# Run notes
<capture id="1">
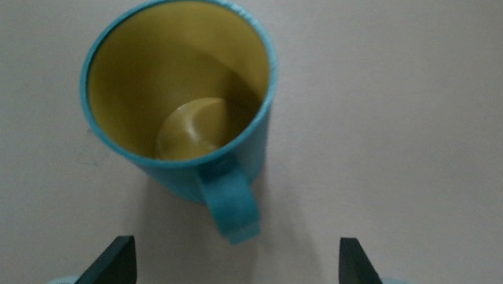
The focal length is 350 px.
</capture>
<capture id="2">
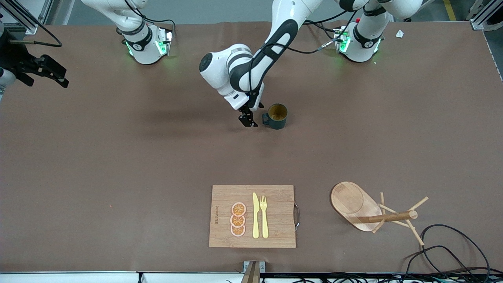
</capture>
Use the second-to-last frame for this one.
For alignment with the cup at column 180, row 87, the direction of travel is left.
